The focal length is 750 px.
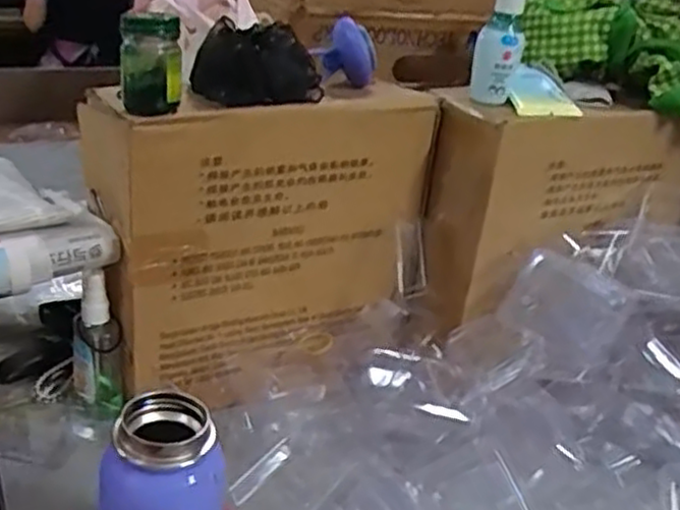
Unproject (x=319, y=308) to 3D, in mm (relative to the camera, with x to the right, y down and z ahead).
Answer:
(-20, 50, 693)

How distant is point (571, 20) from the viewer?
2.454 ft

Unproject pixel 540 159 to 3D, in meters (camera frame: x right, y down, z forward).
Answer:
(0.170, -0.082, 0.666)

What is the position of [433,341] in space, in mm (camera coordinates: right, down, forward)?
(84, 79, 693)

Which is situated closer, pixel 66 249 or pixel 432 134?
pixel 66 249

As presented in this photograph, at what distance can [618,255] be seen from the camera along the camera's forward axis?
70.7 centimetres

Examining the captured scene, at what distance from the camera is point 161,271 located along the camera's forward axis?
58.4 cm

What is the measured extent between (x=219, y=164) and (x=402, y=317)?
0.243 metres

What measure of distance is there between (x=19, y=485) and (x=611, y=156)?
587mm

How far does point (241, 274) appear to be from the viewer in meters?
0.628

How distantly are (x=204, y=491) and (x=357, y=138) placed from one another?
0.332m

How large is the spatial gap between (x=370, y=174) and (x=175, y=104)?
188mm

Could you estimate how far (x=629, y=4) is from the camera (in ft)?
2.415

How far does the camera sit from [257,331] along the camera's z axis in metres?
0.664

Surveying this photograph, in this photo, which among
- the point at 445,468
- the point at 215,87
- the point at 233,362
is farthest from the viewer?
the point at 233,362

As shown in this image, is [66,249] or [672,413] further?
[672,413]

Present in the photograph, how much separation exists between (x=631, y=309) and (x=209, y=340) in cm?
35.6

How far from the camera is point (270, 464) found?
55.7 centimetres

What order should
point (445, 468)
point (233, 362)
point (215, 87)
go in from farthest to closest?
point (233, 362)
point (215, 87)
point (445, 468)

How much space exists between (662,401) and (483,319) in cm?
15.9

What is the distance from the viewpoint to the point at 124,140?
530 mm

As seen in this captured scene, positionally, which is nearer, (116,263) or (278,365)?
(116,263)

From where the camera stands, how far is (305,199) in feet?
2.084
